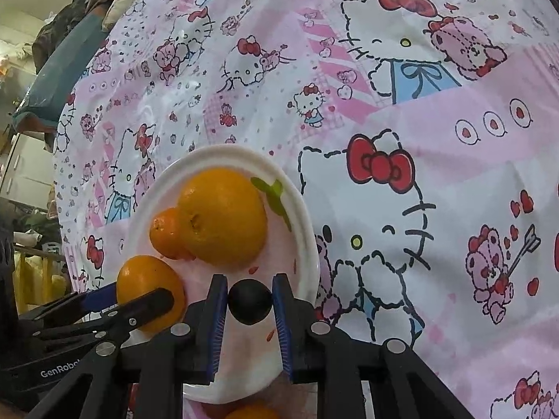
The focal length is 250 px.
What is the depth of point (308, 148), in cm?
15.8
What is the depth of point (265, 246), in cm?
17.1
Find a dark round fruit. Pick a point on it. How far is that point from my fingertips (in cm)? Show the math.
Where the fingertips would meet: at (250, 288), depth ≈ 12.9 cm
Dark round fruit: at (248, 297), depth ≈ 11.3 cm
Ahead = object depth − fingertip depth = 11.3 − 12.9 = -1.6 cm
Right of the fingertips ≈ -0.1 cm
Down from the fingertips ≈ 0.0 cm
Distance = √(ahead² + right² + down²) = √((-1.6)² + (-0.1)² + 0.0²) = 1.6 cm
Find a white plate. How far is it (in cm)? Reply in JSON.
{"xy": [250, 360], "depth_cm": 14.6}
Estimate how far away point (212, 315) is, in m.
0.086
